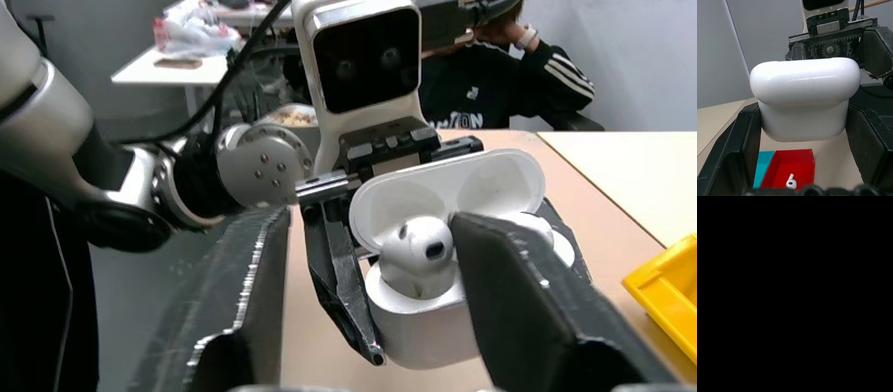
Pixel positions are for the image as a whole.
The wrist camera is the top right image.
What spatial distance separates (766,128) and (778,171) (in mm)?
233

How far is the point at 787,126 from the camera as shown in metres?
0.088

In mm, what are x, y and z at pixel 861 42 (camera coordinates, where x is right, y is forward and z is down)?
(55, 135, -46)

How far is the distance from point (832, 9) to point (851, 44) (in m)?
0.035

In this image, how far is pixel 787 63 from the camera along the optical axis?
72 millimetres

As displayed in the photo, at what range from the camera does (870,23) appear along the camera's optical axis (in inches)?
5.21

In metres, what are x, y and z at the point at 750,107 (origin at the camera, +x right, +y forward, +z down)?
(-0.025, 0.088, 0.005)

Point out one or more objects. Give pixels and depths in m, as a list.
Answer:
- loose earbud (790,182): 0.252 m
- red-and-teal tray (793,167): 0.292 m

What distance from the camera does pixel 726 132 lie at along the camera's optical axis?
66 millimetres

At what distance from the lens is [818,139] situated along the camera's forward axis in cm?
9.4

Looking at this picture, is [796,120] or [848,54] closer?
[796,120]

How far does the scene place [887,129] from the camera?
0.068m

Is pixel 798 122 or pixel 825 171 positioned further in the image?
pixel 825 171

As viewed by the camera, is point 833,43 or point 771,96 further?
point 833,43

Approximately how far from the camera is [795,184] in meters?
0.248

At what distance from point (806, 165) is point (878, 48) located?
0.248 metres

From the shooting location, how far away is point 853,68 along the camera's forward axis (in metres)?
0.071
